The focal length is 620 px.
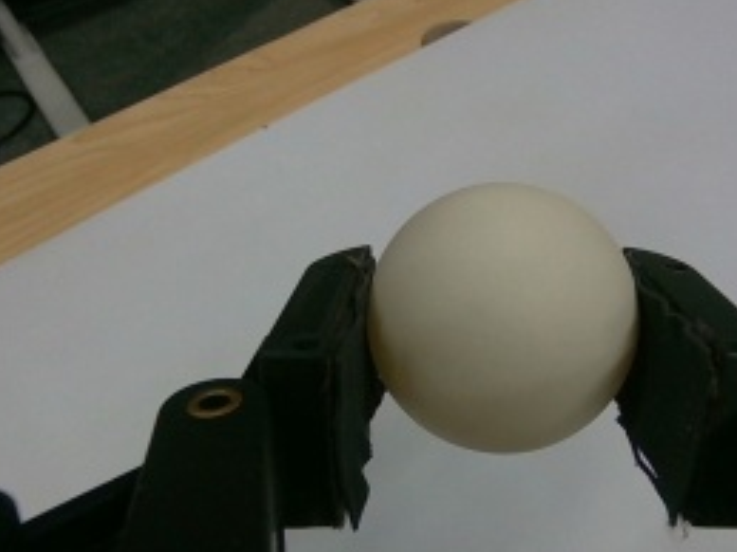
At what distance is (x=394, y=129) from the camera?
0.333 m

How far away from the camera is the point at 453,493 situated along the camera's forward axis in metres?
0.214

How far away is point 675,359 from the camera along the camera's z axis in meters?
0.073

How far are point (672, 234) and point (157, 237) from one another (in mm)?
240

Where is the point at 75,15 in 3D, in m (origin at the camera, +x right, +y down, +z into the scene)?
(-0.753, -0.676, 1.692)

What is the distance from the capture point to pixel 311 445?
7.7 centimetres

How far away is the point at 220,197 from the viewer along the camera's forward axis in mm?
315

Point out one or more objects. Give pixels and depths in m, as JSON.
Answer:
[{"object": "cream ball", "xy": [505, 317], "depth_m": 0.069}]

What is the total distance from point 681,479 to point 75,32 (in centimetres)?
186.3

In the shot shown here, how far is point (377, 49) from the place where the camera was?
0.413 metres

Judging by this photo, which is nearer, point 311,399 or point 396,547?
point 311,399

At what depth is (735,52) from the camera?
344mm

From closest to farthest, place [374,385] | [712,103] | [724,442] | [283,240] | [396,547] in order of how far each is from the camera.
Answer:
1. [724,442]
2. [374,385]
3. [396,547]
4. [283,240]
5. [712,103]

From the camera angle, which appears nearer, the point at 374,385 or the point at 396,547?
the point at 374,385

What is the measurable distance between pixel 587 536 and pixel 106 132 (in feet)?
1.123

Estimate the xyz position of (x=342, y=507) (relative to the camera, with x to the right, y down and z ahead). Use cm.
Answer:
(-0.3, 2.9, 7.9)

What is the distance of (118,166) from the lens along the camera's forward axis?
368 millimetres

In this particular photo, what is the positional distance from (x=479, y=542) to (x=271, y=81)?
308 mm
